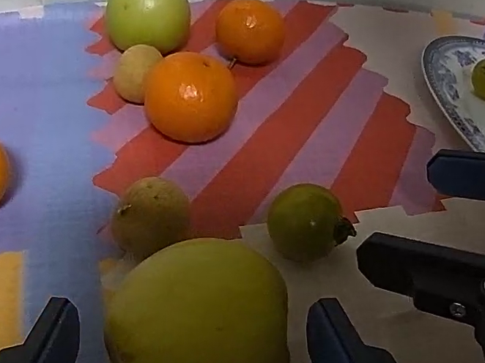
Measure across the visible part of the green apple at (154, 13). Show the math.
Physical span ≈ 4.8 cm
Opposite edges: (104, 10), (191, 16)
Span in pixels = sqrt((191 - 104)^2 + (16 - 10)^2) = 87 px
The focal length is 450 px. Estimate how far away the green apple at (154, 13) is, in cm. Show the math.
Depth = focal length * physical span / span in pixels = 450 * 4.8 / 87 = 24.8 cm
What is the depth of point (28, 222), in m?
0.163
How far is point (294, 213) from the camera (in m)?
0.150
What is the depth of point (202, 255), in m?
0.102
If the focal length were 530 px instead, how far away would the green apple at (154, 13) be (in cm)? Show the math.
Depth = focal length * physical span / span in pixels = 530 * 4.8 / 87 = 29.2 cm
